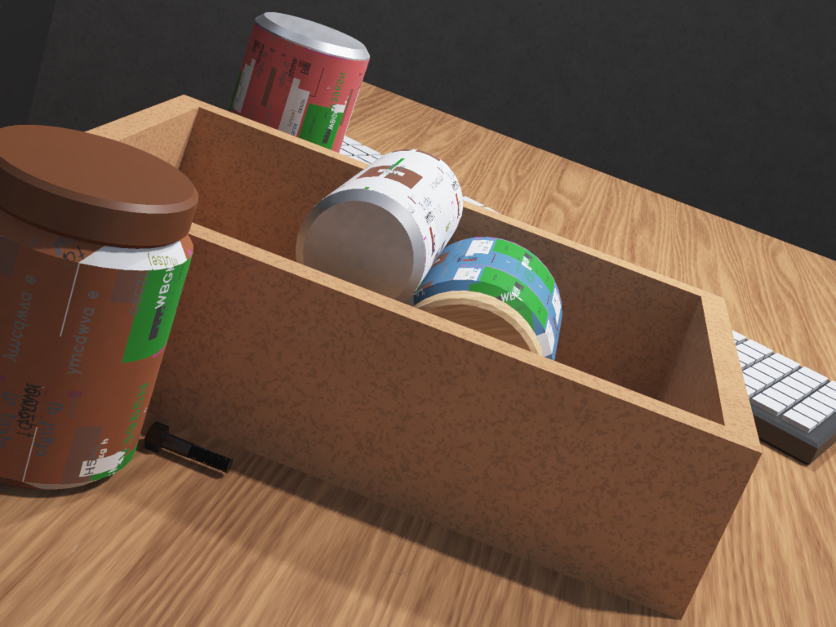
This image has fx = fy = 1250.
Input: How much distance separates the camera from the bolt @ (184, 447)? No need to be exact.
Output: About 46 centimetres
Input: How much distance separates the camera from the spot at pixel (443, 385)? No need to be exact.
Output: About 47 centimetres
Input: How much distance separates the camera from the jar @ (83, 299)? No need to be exact.
Output: About 39 centimetres
Input: How much distance separates the camera from the can @ (384, 224)? No need to be exact.
Output: About 49 centimetres
Input: How much distance separates the camera from the spot at pixel (219, 420)? No need to be exact.
Output: About 49 centimetres
